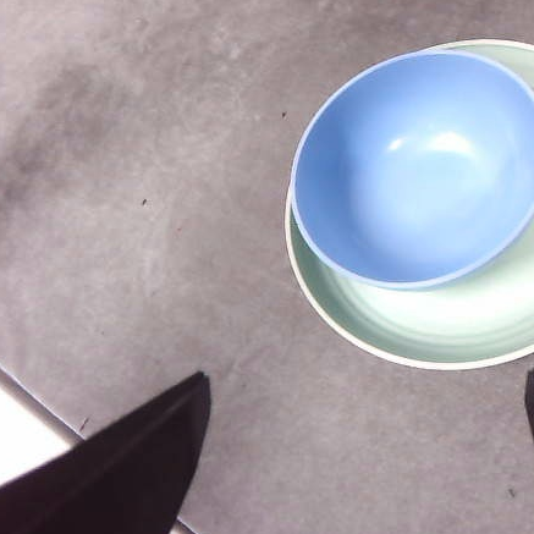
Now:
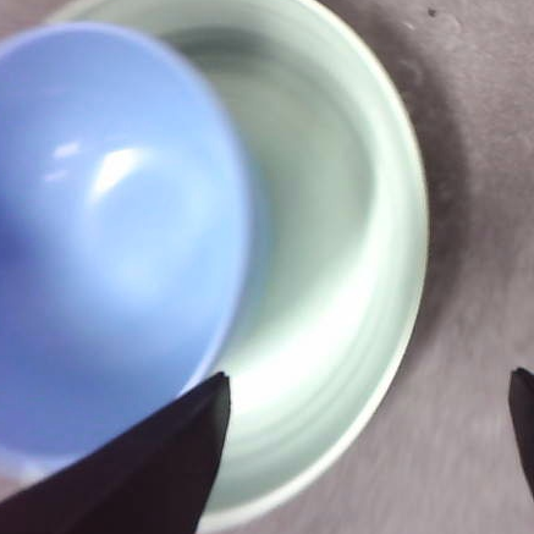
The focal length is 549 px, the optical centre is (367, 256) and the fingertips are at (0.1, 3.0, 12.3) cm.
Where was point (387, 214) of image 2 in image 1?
out of view
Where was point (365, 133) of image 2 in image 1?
out of view
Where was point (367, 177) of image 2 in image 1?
out of view
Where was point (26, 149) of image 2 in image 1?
[379, 120]
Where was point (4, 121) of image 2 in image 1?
[381, 97]
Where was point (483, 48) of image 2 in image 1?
out of view
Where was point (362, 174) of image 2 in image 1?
out of view
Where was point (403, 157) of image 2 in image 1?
out of view
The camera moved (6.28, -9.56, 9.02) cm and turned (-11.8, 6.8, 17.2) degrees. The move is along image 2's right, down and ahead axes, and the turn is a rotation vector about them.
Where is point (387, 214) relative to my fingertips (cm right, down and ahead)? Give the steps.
Match in image 1: out of view, so can't triangulate
Estimated depth: about 19.4 cm
Right of the camera = (x - centre x) * depth / focal length = (387 - 367) * 19.4 / 549 = 0.7 cm
Down from the camera = (y - centre y) * depth / focal length = (214 - 256) * 19.4 / 549 = -1.5 cm
From the fingertips = (right, down, depth) - fingertips = (0.7, -1.5, 19.4) - (0.1, 3.0, 12.3) = (0.6, -4.5, 7.1) cm
Would closing now pinch that exact spot? no
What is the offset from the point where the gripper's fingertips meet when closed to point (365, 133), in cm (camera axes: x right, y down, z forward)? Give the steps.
Match in image 1: out of view, so can't triangulate
Estimated depth: about 19.8 cm
Right of the camera = (x - centre x) * depth / focal length = (365 - 367) * 19.8 / 549 = -0.1 cm
Down from the camera = (y - centre y) * depth / focal length = (133 - 256) * 19.8 / 549 = -4.4 cm
From the fingertips = (right, down, depth) - fingertips = (-0.1, -4.4, 19.8) - (0.1, 3.0, 12.3) = (-0.2, -7.4, 7.5) cm
Would closing now pinch that exact spot? no
